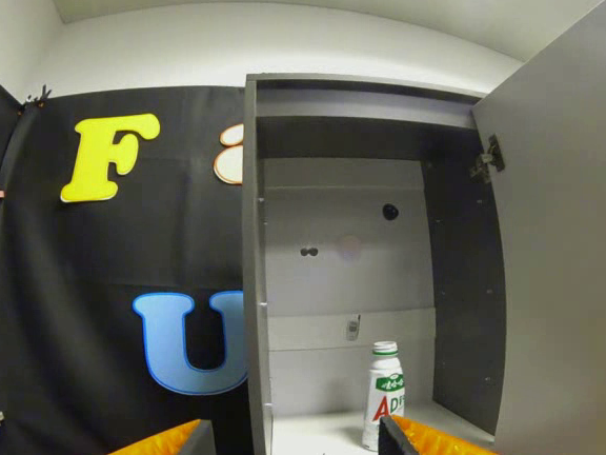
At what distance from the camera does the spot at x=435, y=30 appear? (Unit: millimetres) 1408 millimetres
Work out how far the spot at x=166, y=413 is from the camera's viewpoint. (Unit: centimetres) 69.8 centimetres
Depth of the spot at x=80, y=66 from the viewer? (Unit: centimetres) 96.7 centimetres
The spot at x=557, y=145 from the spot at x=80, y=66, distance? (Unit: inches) 57.9 inches
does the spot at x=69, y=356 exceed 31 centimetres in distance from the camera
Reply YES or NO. YES
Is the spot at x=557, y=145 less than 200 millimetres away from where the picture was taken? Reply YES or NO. NO
